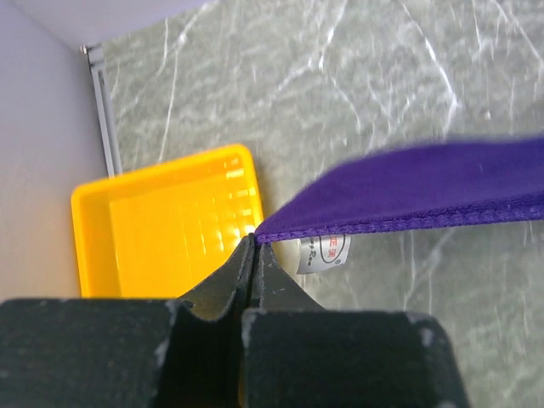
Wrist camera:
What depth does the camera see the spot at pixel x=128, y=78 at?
51.4 centimetres
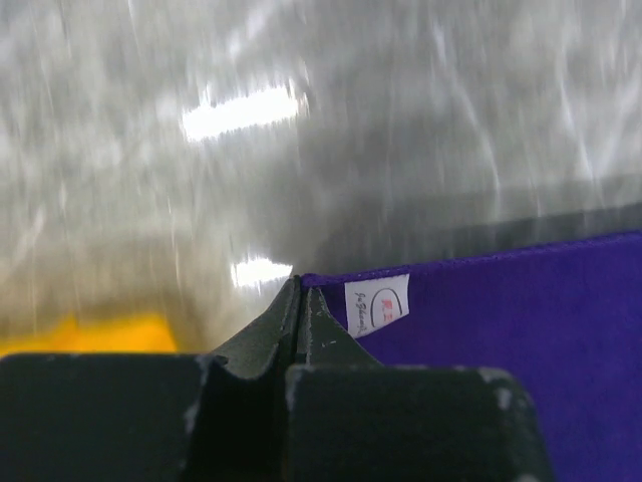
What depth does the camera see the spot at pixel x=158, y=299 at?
18.2 centimetres
